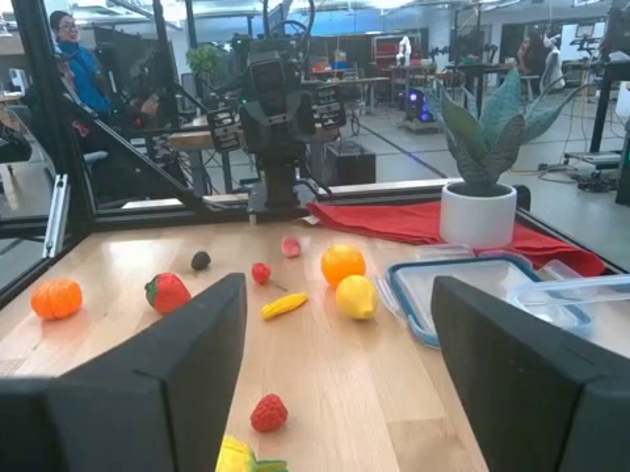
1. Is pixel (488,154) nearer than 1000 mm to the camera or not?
Yes.
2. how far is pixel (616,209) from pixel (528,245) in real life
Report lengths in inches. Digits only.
121.9
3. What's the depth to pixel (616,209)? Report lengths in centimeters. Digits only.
303.9
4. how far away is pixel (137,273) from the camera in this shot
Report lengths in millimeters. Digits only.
583
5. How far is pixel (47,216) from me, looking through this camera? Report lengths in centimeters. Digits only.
74.3
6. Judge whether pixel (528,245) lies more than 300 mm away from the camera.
Yes.
